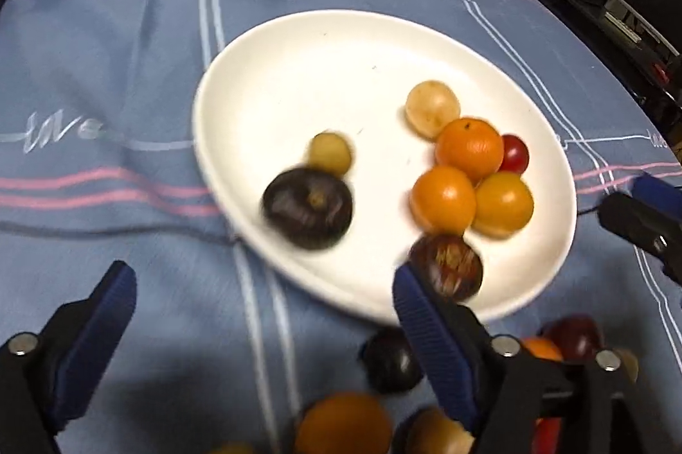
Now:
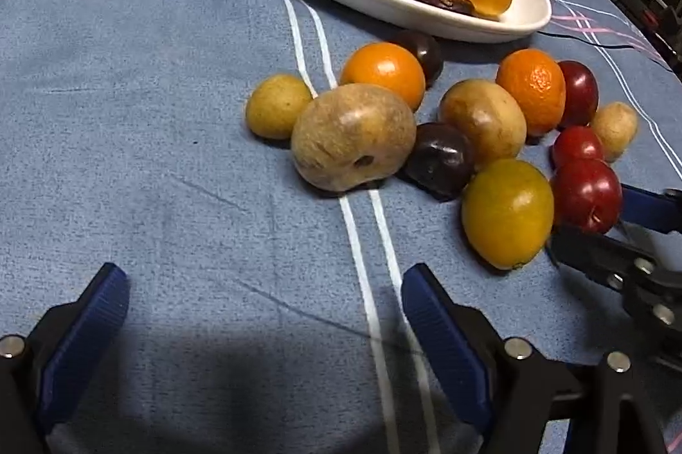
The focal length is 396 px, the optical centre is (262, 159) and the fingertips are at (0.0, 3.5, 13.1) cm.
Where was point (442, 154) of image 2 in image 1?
out of view
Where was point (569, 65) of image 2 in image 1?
[572, 328]
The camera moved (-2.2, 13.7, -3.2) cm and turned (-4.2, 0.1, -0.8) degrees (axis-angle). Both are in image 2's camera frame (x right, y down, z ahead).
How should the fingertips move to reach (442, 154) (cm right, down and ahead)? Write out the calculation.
Same point in image 1: out of view, so can't triangulate
Depth by eye ≈ 14.1 cm
Right of the camera ≈ 6.9 cm
Down from the camera ≈ -0.2 cm
Offset = (right, down, depth) - fingertips = (6.9, -0.2, 14.1) - (0.0, 3.5, 13.1) = (6.9, -3.7, 1.0) cm
Would closing now pinch that exact spot? no
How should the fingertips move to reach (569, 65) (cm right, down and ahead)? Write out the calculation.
Same point in image 1: (572, 328)
Lens distortion: too large to triangulate
Depth by eye ≈ 17.8 cm
Right of the camera ≈ 18.3 cm
Down from the camera ≈ -5.6 cm
Offset = (right, down, depth) - fingertips = (18.3, -5.6, 17.8) - (0.0, 3.5, 13.1) = (18.3, -9.1, 4.7) cm
Would closing now pinch that exact spot? no
